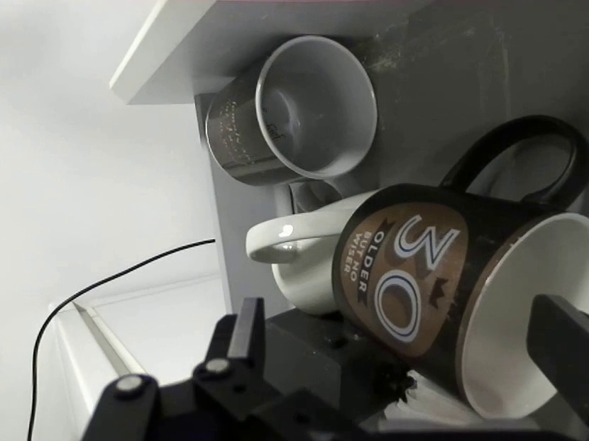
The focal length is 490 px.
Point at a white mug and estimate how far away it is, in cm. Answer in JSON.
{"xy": [292, 242], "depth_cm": 30.3}
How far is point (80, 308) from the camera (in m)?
0.860
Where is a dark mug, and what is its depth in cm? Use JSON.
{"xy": [450, 256], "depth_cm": 18.7}
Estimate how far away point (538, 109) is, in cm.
22.8
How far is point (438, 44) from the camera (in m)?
0.273
